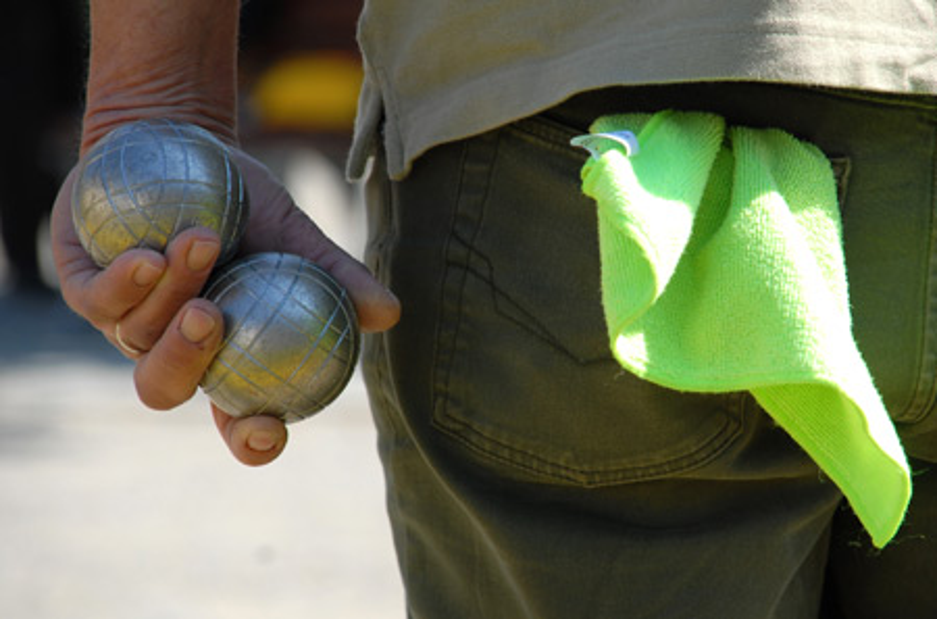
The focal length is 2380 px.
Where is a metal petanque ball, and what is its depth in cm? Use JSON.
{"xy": [157, 190], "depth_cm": 103.2}
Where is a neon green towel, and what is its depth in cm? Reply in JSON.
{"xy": [742, 290], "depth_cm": 94.3}
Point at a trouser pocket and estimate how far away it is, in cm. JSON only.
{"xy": [546, 330], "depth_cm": 102.9}
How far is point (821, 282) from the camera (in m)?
0.946
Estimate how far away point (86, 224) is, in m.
1.033
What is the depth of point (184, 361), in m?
0.992
